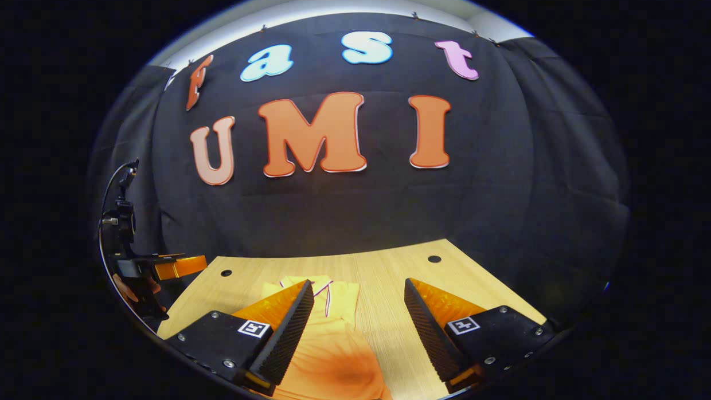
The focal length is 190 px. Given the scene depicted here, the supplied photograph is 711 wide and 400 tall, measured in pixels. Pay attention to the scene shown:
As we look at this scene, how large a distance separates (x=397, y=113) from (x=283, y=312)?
2.136ft

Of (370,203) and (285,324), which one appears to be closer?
(285,324)

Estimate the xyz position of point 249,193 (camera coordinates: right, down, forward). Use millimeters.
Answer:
(-401, -30, 613)

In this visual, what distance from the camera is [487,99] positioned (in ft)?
1.75

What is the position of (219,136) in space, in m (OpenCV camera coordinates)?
(-0.517, -0.278, 0.523)

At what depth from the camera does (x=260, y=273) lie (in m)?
0.58

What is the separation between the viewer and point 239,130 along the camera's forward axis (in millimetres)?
526

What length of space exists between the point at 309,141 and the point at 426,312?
1.952ft

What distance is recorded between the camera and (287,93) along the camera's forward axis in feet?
1.63

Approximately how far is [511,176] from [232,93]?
3.822ft

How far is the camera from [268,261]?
26.81 inches

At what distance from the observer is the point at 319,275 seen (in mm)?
587

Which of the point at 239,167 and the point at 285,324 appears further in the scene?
the point at 239,167

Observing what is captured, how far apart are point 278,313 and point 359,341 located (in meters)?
0.35

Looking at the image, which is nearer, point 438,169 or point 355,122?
point 355,122

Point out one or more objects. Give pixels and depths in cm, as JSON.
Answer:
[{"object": "table", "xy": [387, 278], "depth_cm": 55.0}]

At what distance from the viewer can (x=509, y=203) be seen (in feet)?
1.87

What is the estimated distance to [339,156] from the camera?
59.4 centimetres
